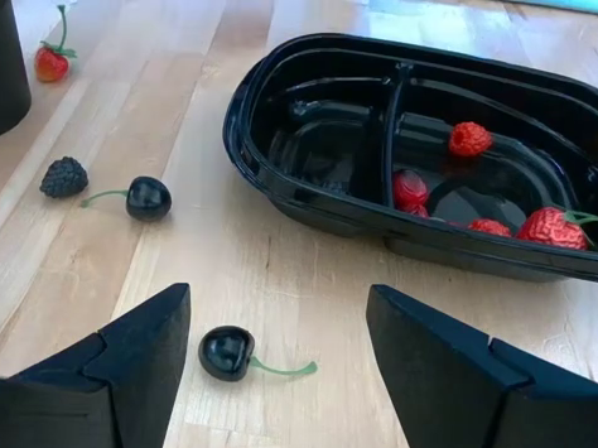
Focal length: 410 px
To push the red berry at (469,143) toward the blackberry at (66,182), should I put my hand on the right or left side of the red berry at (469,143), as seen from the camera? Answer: Right
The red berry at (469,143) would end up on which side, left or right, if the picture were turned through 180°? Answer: Left
